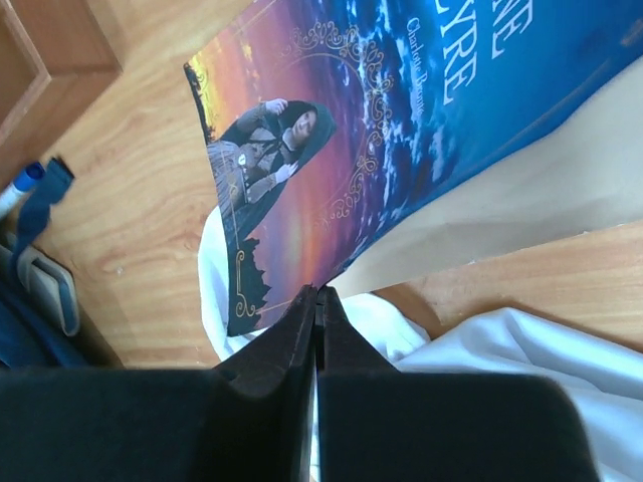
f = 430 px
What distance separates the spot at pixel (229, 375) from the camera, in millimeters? Roughly 74 millimeters from the viewpoint.
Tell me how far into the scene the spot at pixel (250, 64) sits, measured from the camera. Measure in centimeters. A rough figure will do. Close to 20 centimeters.
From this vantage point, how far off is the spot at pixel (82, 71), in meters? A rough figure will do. The spot at pixel (82, 71) sits about 0.27 meters away.
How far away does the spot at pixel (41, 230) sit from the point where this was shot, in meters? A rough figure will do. The depth is 0.41 meters.
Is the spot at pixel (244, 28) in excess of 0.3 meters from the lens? No
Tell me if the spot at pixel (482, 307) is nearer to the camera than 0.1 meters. No
